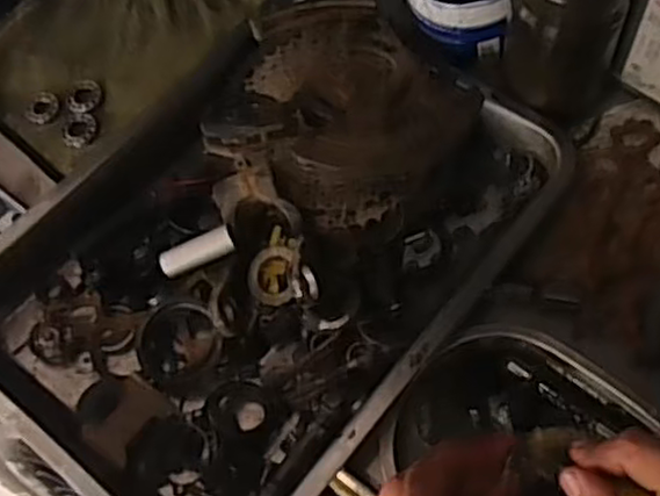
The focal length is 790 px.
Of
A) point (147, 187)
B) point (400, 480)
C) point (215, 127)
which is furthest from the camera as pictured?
point (147, 187)

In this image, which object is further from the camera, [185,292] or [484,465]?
[185,292]

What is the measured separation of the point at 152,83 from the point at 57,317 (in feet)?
0.721

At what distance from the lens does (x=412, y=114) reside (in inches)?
22.45

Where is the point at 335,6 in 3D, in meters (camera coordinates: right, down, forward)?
(0.006, -0.183, 0.604)

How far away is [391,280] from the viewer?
57.0 centimetres

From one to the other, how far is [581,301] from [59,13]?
51.8 centimetres

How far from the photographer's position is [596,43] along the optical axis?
1.682 ft

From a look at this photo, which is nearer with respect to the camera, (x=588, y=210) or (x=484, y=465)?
(x=484, y=465)

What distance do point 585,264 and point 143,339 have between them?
1.041 ft

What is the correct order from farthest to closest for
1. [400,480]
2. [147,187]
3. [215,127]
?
[147,187] → [215,127] → [400,480]

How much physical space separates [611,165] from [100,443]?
0.414 meters

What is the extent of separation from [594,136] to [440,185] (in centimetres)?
12.9

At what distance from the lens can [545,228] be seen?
585 mm

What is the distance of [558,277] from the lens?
563 millimetres

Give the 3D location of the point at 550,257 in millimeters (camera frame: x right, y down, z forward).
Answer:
(163, 7, 574)

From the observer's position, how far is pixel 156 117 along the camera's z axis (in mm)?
618

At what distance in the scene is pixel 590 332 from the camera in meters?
0.553

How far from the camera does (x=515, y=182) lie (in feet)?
1.910

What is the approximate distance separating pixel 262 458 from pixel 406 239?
0.185 meters

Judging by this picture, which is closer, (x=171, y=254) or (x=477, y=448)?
(x=477, y=448)

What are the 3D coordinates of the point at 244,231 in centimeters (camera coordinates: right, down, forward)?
(-6.1, -1.2, 58.5)

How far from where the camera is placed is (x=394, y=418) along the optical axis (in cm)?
53.1
